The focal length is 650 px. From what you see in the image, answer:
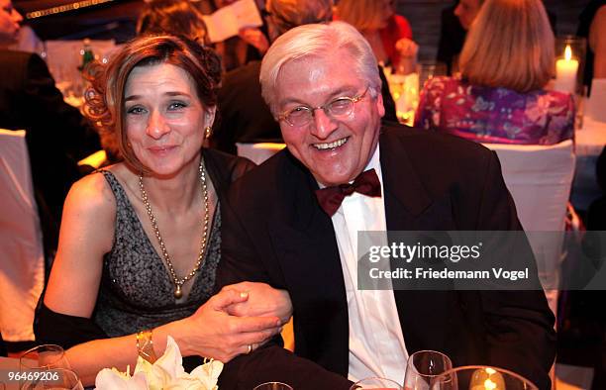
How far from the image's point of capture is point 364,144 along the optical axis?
1804 millimetres

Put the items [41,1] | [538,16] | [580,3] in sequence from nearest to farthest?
[538,16] < [41,1] < [580,3]

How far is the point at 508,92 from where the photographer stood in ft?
9.82

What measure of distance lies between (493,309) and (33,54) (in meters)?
2.62

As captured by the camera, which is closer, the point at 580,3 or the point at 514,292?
the point at 514,292

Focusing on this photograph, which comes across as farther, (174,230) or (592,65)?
(592,65)

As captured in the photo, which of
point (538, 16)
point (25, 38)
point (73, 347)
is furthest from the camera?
point (25, 38)

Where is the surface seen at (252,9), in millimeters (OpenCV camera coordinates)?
(-359, -1334, 4691)

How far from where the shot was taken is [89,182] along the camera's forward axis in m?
2.05

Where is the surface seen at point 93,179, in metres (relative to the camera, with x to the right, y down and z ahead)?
(-0.66, -0.05, 2.07)

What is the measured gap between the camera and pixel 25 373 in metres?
1.25

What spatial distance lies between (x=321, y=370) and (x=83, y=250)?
0.86 meters

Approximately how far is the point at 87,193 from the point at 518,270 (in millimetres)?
1290

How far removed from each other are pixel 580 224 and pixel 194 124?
2159 millimetres

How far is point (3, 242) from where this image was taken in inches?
132

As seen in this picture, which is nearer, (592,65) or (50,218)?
(50,218)

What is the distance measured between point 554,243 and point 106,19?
529 cm

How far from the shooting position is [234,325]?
168 cm

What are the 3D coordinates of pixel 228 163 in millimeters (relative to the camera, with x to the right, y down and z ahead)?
(-260, -109, 2271)

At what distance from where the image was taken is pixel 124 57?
75.2 inches

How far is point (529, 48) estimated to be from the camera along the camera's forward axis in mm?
2998

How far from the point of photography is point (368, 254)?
188 centimetres

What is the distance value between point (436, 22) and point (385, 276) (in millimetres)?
6966
